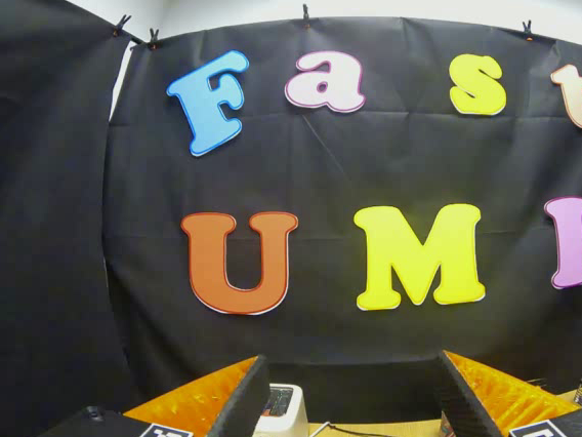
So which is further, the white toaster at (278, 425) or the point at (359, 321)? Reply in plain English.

The point at (359, 321) is further.

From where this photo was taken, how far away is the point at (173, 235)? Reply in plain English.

The camera is 81.4 cm from the point at (173, 235).

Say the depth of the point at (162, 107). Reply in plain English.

It's about 85.3 cm away.

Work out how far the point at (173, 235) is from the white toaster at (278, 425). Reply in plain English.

Somewhere around 56.1 cm.

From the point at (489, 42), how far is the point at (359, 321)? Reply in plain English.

About 103.4 cm.

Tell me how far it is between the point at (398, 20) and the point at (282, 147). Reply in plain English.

Somewhere around 60.2 cm.

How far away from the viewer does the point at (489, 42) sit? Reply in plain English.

About 76.6 cm from the camera.

